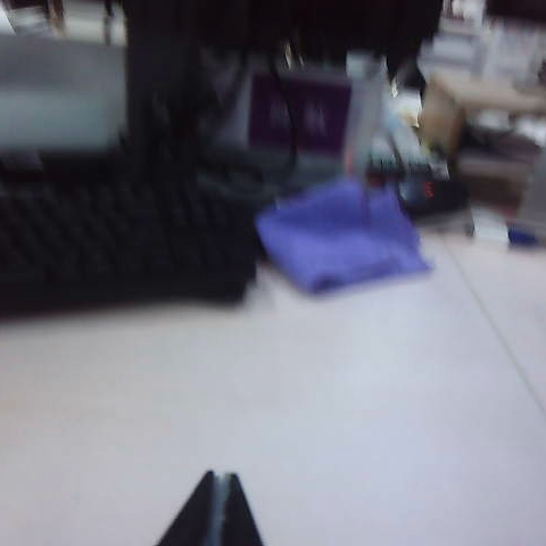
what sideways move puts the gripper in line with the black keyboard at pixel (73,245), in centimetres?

left by 15.8 cm

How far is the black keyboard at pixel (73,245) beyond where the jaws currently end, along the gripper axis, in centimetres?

32.0 cm

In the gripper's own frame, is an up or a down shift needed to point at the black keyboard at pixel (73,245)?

down

